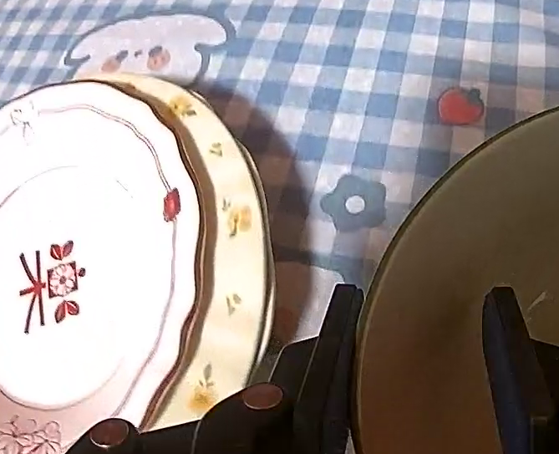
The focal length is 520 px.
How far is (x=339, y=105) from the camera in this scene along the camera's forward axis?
25.1 cm

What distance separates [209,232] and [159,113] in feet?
0.209

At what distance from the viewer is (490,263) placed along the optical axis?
0.112 meters

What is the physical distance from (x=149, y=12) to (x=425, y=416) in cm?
30.6

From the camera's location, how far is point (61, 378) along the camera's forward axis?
201mm

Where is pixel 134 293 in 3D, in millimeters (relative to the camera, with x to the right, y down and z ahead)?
(-58, 27, 197)

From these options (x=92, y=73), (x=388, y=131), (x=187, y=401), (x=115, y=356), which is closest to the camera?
(x=187, y=401)

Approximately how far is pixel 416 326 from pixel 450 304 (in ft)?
0.037

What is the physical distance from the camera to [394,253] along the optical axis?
0.101 metres

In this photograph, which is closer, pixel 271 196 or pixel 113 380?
pixel 113 380

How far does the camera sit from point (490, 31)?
24.8 centimetres

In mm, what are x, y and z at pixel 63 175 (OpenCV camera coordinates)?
(-106, -22, 235)

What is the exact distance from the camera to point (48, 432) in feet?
0.604

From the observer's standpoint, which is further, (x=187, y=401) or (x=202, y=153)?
(x=202, y=153)

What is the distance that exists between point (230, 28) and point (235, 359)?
20.1cm

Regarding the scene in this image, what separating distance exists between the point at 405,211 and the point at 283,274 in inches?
2.37

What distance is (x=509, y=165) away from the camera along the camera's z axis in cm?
10.4

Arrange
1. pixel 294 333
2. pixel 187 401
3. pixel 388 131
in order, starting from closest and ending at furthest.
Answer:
1. pixel 187 401
2. pixel 294 333
3. pixel 388 131

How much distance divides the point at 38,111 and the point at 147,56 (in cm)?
9.1

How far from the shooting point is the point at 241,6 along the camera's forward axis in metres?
0.298

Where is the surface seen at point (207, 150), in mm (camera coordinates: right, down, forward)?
(-30, -30, 206)

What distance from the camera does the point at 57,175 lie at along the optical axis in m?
0.237

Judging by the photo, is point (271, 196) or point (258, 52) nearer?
point (271, 196)
